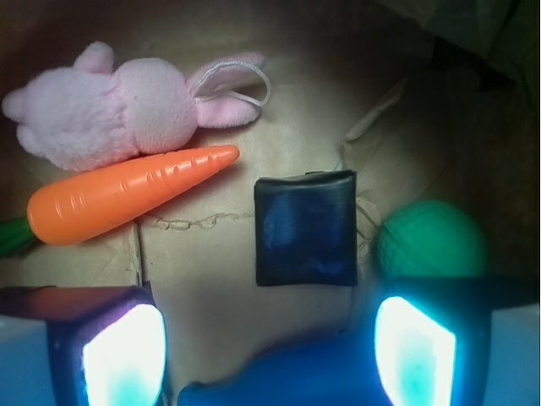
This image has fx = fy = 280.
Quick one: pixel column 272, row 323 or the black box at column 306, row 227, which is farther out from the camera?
pixel column 272, row 323
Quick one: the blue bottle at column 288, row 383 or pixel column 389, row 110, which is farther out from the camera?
pixel column 389, row 110
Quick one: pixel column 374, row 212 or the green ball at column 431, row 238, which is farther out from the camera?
pixel column 374, row 212
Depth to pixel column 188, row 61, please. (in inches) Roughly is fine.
5
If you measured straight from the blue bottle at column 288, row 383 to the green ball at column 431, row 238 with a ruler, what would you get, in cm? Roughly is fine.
8
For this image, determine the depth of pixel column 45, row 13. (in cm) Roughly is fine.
10
